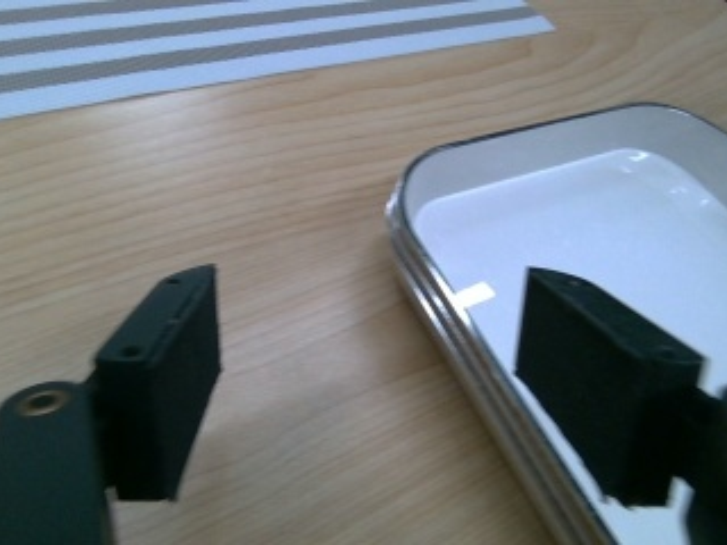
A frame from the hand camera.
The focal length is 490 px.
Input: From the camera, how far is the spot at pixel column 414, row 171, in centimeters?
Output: 16 centimetres from the camera.
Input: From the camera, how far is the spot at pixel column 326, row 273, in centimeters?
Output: 16 centimetres from the camera.
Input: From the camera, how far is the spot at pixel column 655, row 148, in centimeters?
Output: 22 centimetres from the camera.
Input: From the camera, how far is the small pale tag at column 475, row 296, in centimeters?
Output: 17 centimetres from the camera.
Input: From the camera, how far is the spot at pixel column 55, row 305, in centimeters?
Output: 14 centimetres from the camera.
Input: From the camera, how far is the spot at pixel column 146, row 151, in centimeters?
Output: 18 centimetres from the camera.
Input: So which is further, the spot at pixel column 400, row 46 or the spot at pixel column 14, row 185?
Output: The spot at pixel column 400, row 46 is further away.
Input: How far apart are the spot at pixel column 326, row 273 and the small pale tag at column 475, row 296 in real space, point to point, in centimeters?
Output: My estimate is 5 centimetres.
